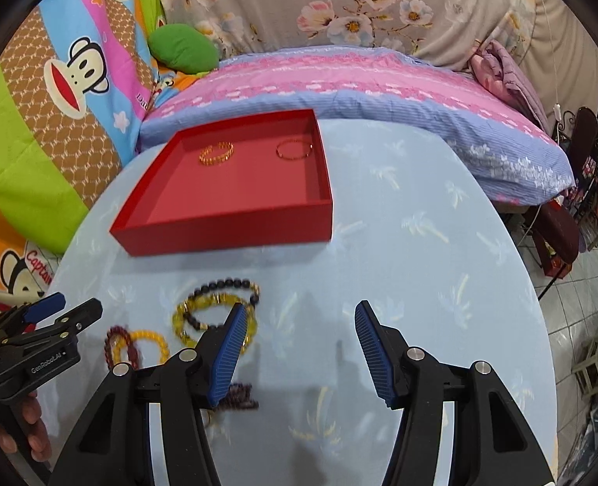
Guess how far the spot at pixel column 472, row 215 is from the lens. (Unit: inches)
I'd say 9.5in.
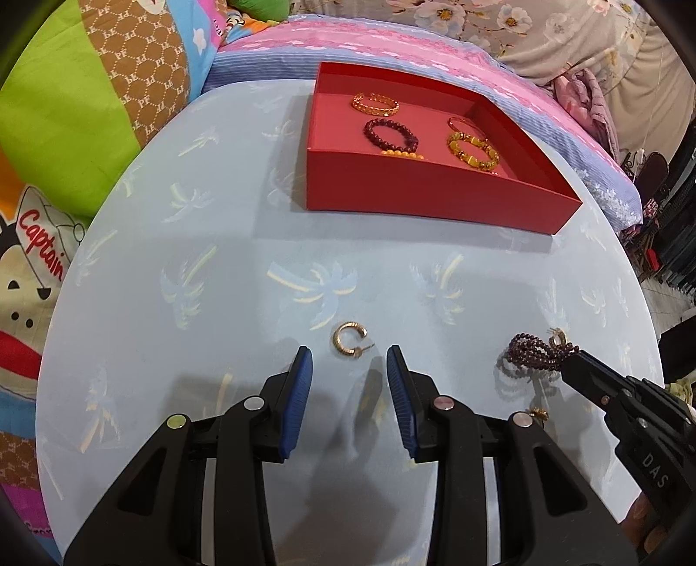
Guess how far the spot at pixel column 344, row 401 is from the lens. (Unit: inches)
I'd say 4.8in.
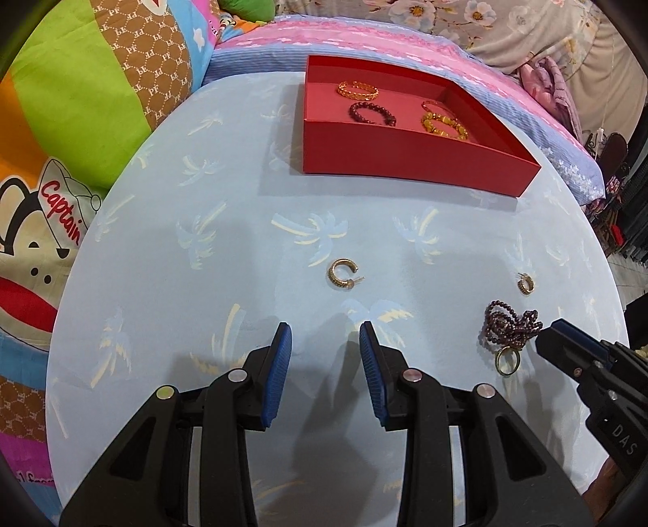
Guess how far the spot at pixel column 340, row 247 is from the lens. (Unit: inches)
I'd say 6.4in.
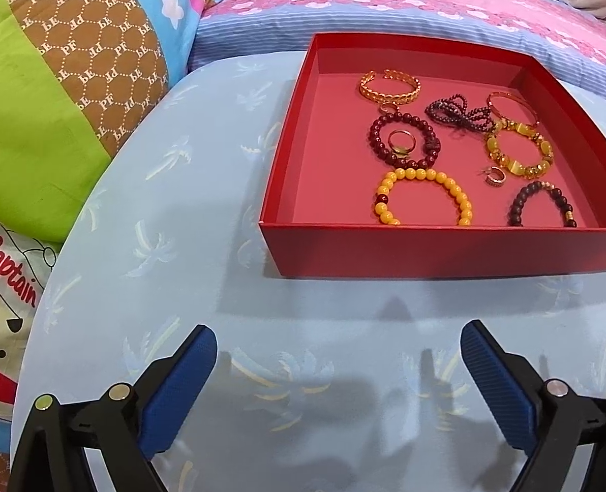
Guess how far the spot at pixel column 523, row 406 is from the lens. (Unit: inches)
I'd say 2.2in.
